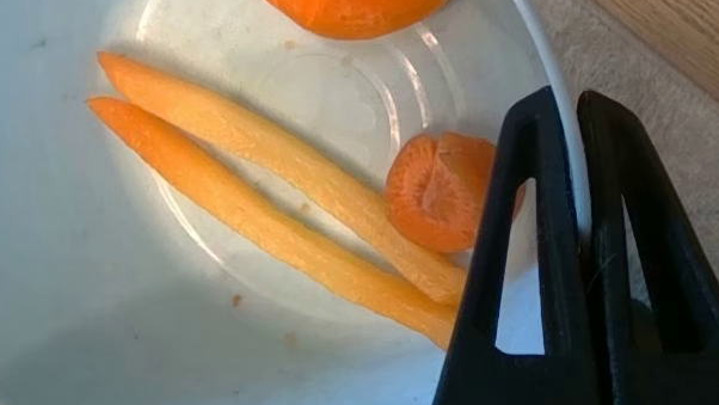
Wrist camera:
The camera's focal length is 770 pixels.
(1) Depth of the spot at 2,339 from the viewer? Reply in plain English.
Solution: The estimated depth of the spot at 2,339 from the camera is 15.3 cm.
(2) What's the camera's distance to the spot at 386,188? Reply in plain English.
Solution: The image puts the spot at 386,188 at a depth of 15.2 cm.
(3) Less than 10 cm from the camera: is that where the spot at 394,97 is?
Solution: no
